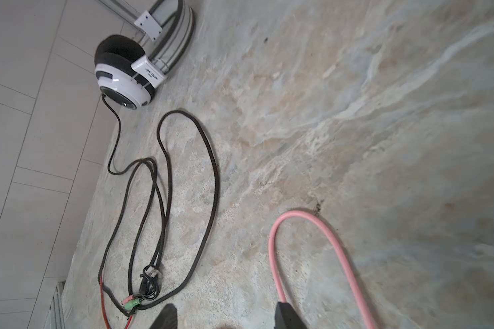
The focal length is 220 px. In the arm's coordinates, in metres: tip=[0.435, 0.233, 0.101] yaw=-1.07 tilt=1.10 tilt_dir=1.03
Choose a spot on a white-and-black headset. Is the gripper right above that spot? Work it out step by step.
White-and-black headset: pixel (131, 67)
Spot straight below the gripper: (310, 307)
Error right in the image ~ -0.227 m
Error up in the image ~ 0.335 m
Image right, in the arm's axes = (cos(yaw), sin(yaw)) = (cos(-1.07), sin(-1.07)) = (0.480, -0.877)
Image up, in the arm's axes = (-sin(yaw), cos(yaw)) = (0.877, 0.480)
Move = error right * image right + error up * image up = -0.227 * (0.480, -0.877) + 0.335 * (0.877, 0.480) = (0.185, 0.360) m
New position = tip + move = (0.435, 0.233) + (0.185, 0.360) = (0.620, 0.593) m
Length of the move = sqrt(0.185**2 + 0.360**2) = 0.405 m
Lined up (within 0.02 m)? 0.405 >= 0.02, so no
